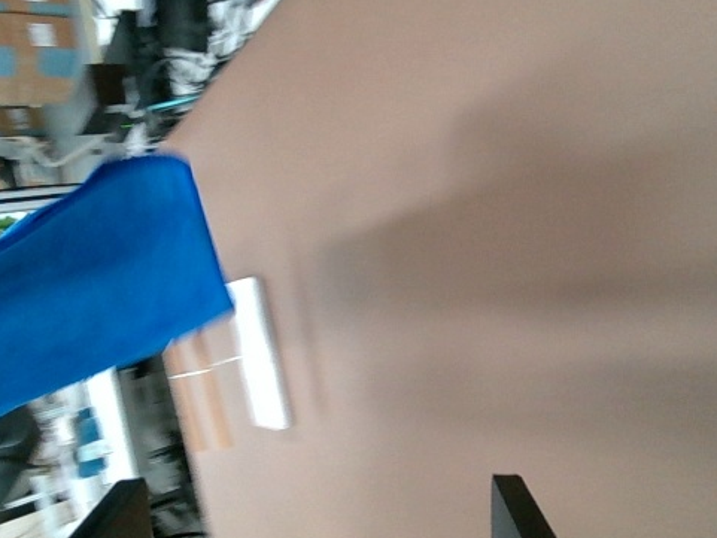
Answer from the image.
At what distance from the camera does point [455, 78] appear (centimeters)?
48.5 centimeters
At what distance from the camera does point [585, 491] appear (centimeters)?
43.9 centimeters
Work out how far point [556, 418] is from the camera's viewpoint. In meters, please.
0.452 meters
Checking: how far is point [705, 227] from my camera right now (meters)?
0.340 meters
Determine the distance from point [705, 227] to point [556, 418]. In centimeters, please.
18.8 centimeters
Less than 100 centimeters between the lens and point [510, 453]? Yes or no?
yes
